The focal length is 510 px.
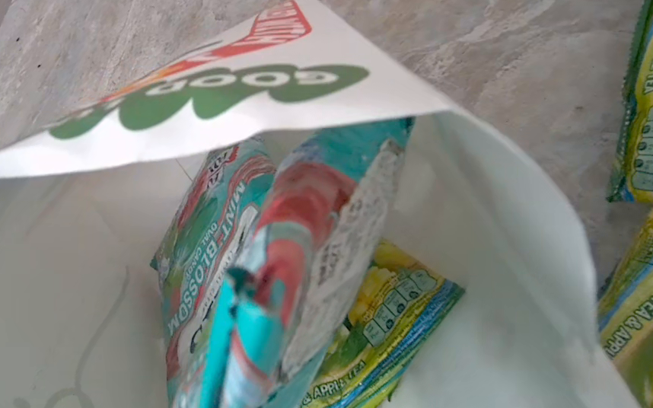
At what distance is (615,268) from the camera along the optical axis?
0.955 ft

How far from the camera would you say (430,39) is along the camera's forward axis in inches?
14.97

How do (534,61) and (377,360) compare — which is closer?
(377,360)

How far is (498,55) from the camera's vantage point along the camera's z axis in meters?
0.361

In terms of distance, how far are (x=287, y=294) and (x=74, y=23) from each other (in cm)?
58.0

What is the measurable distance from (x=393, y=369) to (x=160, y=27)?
0.378 meters

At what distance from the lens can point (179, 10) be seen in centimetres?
47.8

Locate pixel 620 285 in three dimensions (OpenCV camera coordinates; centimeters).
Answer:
(12.7, 3.3, 27.8)

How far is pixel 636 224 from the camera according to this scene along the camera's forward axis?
0.311 meters

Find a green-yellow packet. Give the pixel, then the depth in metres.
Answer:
(379, 329), 0.255 metres

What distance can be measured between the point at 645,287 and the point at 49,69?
1.785 feet

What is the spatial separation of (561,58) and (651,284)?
13.8 cm

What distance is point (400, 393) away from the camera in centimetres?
26.9

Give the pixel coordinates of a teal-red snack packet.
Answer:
[284, 234]

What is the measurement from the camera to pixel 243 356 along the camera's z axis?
7.1cm

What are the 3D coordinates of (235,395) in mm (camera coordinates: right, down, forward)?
(-13, 25, 72)

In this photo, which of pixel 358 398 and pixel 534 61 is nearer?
pixel 358 398

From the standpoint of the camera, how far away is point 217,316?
0.074 m
